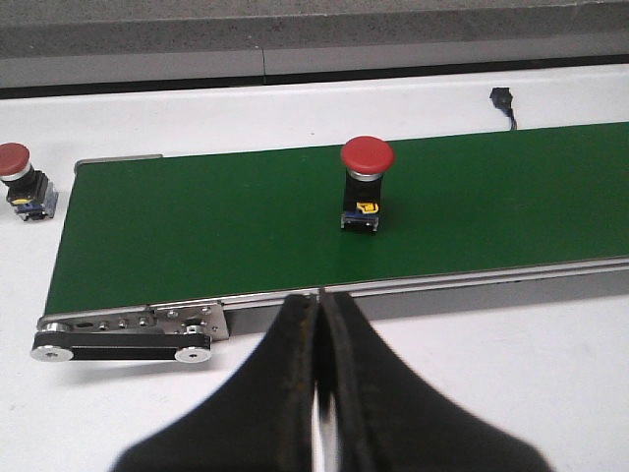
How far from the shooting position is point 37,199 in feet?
1.507

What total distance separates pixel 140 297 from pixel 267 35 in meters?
0.338

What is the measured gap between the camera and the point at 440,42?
0.595 metres

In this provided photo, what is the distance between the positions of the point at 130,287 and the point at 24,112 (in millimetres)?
339

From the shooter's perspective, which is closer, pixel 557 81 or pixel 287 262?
pixel 287 262

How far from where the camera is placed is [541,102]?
603mm

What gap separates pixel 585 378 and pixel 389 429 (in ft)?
1.348

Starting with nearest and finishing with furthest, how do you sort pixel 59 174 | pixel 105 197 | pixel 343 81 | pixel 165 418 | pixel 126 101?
pixel 165 418
pixel 105 197
pixel 59 174
pixel 126 101
pixel 343 81

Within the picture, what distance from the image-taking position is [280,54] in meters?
0.586

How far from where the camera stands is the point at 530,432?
1.227 ft

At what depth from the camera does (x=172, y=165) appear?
1.439ft

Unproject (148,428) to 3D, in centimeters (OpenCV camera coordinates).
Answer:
(-12.7, 16.3, 37.0)

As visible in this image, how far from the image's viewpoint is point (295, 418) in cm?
6.7

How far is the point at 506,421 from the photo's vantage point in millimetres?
379

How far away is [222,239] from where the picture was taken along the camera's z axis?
0.392 m

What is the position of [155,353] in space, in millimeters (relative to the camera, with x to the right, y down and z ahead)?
(-122, 106, 369)

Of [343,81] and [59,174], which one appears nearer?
[59,174]

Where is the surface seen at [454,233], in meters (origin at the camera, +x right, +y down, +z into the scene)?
(0.115, 0.016, 0.398)

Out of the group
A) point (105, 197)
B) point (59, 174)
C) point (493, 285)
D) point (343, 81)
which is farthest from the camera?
point (343, 81)

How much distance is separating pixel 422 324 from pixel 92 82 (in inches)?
18.81

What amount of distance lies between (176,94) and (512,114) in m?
0.410

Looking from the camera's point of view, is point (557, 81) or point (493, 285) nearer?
point (493, 285)

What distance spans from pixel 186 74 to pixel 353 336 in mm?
566
